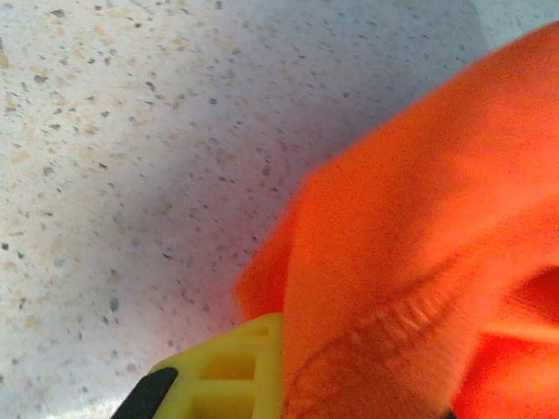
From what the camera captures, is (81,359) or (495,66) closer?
(495,66)

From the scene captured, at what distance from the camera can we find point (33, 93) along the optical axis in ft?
0.37

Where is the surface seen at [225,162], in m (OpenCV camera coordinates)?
(-0.024, -0.020, 0.149)

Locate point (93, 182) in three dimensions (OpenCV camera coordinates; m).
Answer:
(-0.069, -0.010, 0.124)

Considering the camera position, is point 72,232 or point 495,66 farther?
point 72,232

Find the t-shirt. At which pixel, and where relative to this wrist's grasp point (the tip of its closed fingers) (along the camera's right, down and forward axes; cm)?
(410,227), offset (2.7, -3.0, -2.1)

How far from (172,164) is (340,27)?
113 mm

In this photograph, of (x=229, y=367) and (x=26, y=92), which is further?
(x=26, y=92)

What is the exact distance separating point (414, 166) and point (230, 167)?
8.8 centimetres

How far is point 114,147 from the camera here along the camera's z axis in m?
0.13

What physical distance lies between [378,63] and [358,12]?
2.8 cm

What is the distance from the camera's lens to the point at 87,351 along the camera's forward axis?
12.8cm

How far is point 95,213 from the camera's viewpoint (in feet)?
0.41

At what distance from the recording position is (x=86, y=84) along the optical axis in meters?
0.12

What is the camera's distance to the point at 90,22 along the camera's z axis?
0.12 metres

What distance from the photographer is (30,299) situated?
0.12 meters

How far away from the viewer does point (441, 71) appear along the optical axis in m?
0.22

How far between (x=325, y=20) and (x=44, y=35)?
0.401 ft
